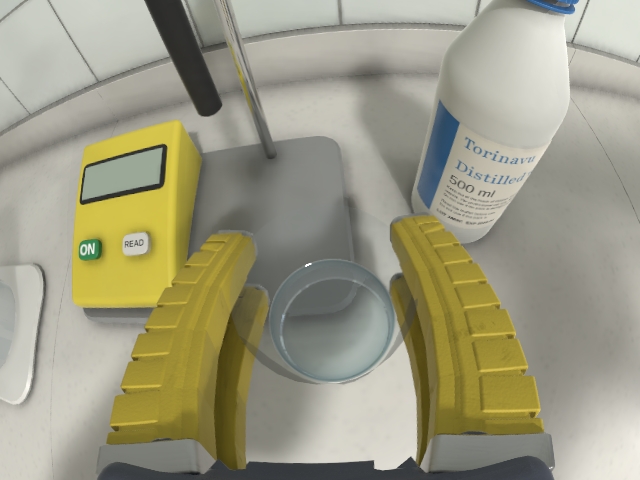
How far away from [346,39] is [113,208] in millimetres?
274

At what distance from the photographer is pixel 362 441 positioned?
0.181m

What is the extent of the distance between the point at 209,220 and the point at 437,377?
0.221m

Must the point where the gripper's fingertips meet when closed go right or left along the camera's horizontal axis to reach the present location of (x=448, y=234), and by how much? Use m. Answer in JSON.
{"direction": "right", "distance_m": 0.046}

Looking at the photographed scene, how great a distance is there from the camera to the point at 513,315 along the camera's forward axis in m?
0.205

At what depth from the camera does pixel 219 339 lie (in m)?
0.097

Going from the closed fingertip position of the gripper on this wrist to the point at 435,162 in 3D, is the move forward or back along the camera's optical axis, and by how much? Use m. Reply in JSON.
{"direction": "forward", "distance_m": 0.033}

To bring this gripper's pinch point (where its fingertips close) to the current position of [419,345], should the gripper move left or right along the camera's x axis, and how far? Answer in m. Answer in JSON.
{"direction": "right", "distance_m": 0.034}

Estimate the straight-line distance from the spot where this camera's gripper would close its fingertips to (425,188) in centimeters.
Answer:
10.3

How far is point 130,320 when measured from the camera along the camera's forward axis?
0.716 feet

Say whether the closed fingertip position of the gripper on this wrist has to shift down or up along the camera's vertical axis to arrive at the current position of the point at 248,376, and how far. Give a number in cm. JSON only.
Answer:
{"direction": "down", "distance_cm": 4.0}

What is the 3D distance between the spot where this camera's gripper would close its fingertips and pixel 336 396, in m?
0.103

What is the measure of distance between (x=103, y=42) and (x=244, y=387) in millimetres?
380

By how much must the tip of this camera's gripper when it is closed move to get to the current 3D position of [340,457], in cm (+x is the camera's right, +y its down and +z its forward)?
(1.1, 12.8, 3.1)

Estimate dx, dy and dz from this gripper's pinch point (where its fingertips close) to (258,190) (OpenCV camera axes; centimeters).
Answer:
(-5.2, -5.4, 11.0)

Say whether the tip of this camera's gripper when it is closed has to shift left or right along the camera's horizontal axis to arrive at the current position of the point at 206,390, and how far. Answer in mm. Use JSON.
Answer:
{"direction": "left", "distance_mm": 32}

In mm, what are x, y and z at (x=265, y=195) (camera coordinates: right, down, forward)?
(-43, -36, 253)

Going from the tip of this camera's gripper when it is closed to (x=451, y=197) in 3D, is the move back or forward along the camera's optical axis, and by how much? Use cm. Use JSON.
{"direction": "forward", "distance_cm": 4.0}

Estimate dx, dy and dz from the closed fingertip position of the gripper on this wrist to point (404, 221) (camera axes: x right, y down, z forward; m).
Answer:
(0.033, -0.021, -0.015)

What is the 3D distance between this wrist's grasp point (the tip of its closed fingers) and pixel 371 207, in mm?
122
